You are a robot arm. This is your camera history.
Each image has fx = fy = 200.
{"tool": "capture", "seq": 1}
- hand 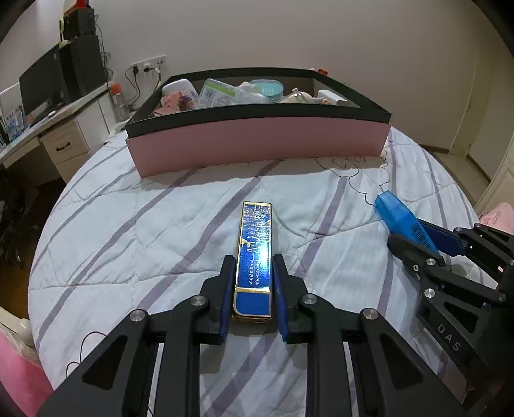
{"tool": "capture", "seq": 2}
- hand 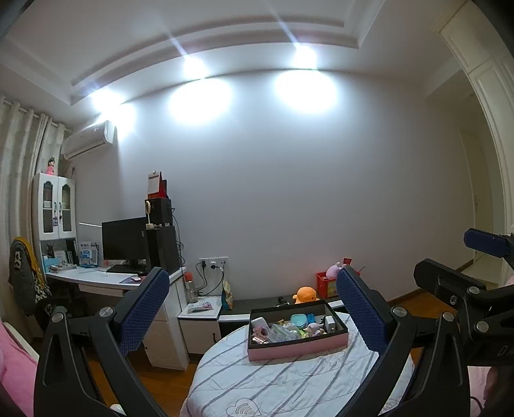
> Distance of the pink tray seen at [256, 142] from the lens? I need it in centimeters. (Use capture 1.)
17.7 cm
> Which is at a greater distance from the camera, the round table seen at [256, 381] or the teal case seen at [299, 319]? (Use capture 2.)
the teal case
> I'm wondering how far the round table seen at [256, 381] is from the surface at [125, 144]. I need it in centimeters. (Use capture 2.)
215.7 cm
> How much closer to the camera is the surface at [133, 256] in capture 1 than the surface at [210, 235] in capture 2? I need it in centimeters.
150.2 cm
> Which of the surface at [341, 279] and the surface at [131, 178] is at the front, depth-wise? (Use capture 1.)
the surface at [341, 279]
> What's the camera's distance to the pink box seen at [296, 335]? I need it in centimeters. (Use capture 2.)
47.9 cm
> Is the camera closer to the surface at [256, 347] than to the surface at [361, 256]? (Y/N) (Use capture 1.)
Y
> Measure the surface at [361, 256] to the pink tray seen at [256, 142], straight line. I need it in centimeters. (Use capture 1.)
12.9 cm
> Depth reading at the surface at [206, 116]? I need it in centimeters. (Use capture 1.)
15.1 cm
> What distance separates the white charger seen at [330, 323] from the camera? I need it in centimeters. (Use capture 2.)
51.2 cm
